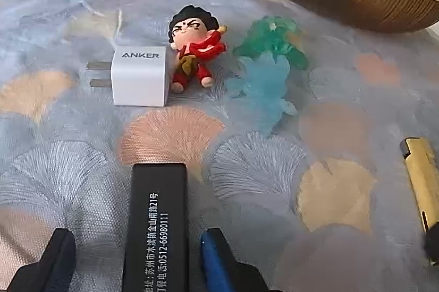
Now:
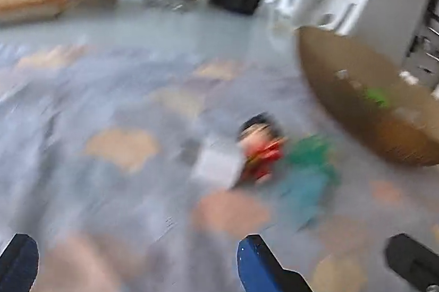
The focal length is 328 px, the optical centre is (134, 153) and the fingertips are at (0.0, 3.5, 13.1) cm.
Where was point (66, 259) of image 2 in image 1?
out of view
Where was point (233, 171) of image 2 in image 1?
[162, 82]
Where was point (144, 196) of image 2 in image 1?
[56, 142]
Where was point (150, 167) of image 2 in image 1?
[61, 106]
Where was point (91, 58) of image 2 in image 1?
out of view
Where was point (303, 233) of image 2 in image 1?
[276, 137]
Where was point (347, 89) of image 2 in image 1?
out of view
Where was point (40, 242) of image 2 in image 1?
out of view
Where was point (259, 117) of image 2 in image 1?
[183, 11]
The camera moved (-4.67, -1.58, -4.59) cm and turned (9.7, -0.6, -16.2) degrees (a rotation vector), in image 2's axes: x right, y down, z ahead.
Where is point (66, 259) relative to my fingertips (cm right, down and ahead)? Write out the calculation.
In image 1: out of view, so can't triangulate
Estimated depth ≈ 16.5 cm
Right of the camera ≈ -3.6 cm
Down from the camera ≈ 5.7 cm
From the fingertips = (right, down, depth) − fingertips = (-3.6, 5.7, 16.5) − (0.0, 3.5, 13.1) = (-3.6, 2.2, 3.4) cm
Between the fingers? no
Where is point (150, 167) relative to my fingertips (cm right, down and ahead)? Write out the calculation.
In image 1: (61, 106)
Lens distortion: small
Corrected for the turn = (61, 106) rotated by (-9.7, 0.6, 16.2) degrees = (74, 143)
Parallax in x = 74 − 150 = -76 px
Pixels from centre = 74 − 134 = -60 px
Depth = (focal length × move right − pixels from centre × move ahead) ÷ parallax = (328 × (-4.67) − (-60) × (-4.59)) ÷ (-76) = (-1531.76 − 275.4) ÷ (-76) = -1807.16 ÷ (-76) = 23.8 cm
Right of the camera = (x − centre x) × depth ÷ focal length = (150 − 134) × 23.8 ÷ 328 = 1.2 cm
Down from the camera = (y − centre y) × depth ÷ focal length = (167 − 153) × 23.8 ÷ 328 = 1.0 cm
From the fingertips = (right, down, depth) − fingertips = (1.2, 1.0, 23.8) − (0.0, 3.5, 13.1) = (1.2, -2.5, 10.7) cm
Between the fingers? no
